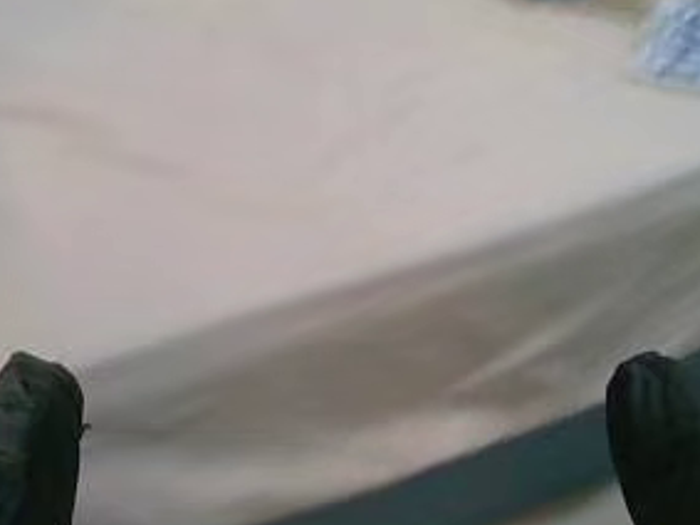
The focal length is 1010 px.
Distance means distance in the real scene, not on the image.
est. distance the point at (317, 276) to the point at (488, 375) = 9 inches.
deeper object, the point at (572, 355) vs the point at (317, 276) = The point at (572, 355).
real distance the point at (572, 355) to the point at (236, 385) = 14 inches.
